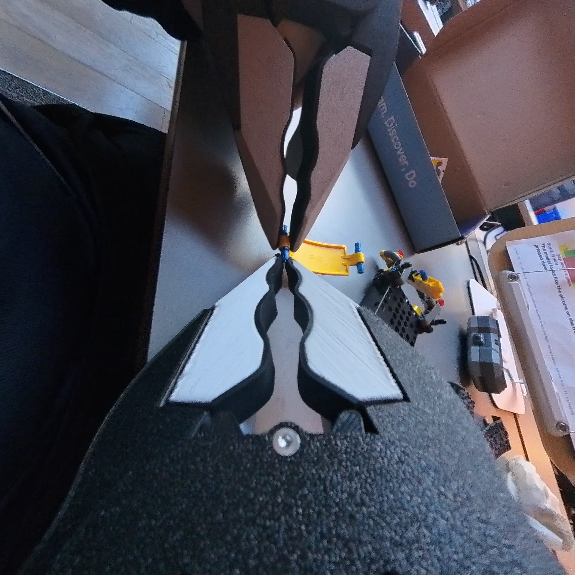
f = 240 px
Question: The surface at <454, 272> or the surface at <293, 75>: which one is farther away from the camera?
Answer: surface at <454, 272>

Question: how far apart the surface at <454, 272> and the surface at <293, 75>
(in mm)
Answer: 427

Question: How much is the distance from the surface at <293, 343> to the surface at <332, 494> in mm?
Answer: 120

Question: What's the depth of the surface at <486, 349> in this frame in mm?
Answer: 313

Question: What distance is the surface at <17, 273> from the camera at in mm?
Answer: 100

